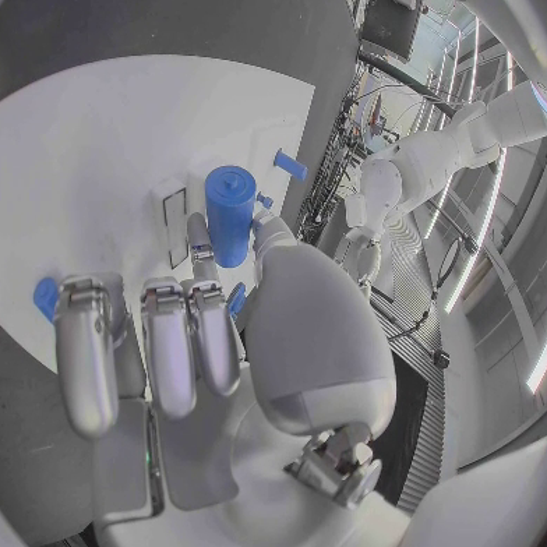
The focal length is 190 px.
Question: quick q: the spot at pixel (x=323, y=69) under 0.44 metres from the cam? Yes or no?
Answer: yes

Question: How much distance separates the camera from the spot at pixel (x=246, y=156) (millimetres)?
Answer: 172 millimetres

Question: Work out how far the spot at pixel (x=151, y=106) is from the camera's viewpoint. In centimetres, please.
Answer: 7.0 centimetres

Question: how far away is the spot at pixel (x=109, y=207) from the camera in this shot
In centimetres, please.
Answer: 7.5 centimetres

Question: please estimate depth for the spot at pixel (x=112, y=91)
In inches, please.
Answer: 1.9 inches

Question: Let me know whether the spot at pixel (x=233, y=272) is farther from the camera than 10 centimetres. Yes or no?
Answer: yes

